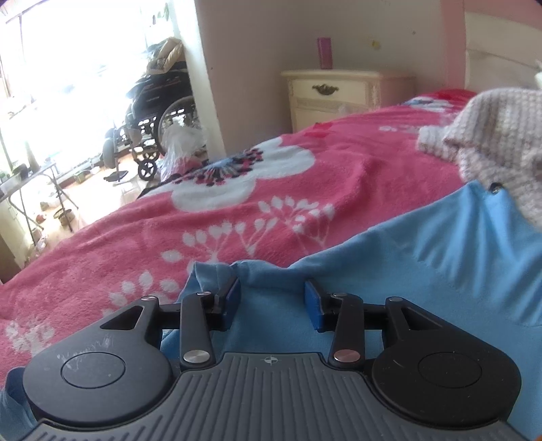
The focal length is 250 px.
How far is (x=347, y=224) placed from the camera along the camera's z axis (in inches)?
7.60

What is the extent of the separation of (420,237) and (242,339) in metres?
0.145

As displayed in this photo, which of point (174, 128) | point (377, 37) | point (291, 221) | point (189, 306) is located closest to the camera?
point (189, 306)

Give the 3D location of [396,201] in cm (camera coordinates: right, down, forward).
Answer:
(11.2, -2.0, 21.0)

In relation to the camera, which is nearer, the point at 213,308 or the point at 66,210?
the point at 213,308

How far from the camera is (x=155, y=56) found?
3.906 ft

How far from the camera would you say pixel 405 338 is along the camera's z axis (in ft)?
0.207

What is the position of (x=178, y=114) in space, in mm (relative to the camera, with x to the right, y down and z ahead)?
(-586, -677, 1394)

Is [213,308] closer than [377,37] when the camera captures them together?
Yes

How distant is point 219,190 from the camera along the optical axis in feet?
0.837

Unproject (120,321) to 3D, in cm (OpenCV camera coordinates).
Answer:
(-5.3, 3.4, 7.2)

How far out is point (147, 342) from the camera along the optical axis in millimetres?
65

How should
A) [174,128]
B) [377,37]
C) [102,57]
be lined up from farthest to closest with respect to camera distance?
[102,57], [174,128], [377,37]

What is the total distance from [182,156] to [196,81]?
42.1cm

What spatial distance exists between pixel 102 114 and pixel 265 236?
2647 mm

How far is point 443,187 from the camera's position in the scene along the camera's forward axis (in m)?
0.221

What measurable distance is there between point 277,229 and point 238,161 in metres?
0.147

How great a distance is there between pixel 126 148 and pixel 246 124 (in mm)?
1035

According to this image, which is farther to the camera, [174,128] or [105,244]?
[174,128]

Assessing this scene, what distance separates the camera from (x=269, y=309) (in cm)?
14.0

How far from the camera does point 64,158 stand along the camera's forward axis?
1813 mm

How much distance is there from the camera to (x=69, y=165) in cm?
187.3

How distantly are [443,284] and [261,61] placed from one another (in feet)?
4.282
